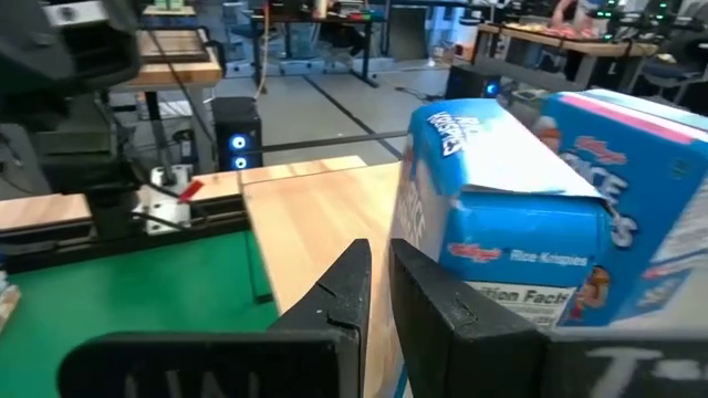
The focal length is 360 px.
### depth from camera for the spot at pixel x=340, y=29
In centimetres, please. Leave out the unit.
412.5

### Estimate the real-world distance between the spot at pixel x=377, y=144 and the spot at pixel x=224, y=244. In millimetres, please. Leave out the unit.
2455

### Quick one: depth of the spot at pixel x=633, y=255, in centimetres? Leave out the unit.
14.5

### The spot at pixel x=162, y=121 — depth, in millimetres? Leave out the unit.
2574

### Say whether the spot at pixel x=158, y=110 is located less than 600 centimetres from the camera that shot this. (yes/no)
yes

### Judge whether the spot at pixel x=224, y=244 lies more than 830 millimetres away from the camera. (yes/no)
no

